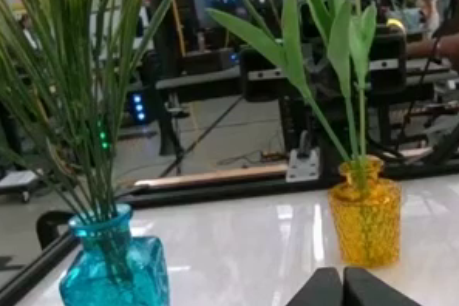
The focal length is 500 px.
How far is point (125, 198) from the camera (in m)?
0.82
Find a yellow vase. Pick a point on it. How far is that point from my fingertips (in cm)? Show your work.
Where the fingertips would meet: at (341, 300), depth ≈ 11.0 cm
Yellow vase: at (363, 198), depth ≈ 49.8 cm
Ahead = object depth - fingertip depth = 49.8 - 11.0 = 38.8 cm
Right of the fingertips ≈ 5.9 cm
Down from the fingertips ≈ -3.3 cm
Distance = √(ahead² + right² + down²) = √(38.8² + 5.9² + (-3.3)²) = 39.4 cm
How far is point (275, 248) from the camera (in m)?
0.59
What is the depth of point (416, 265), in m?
0.50
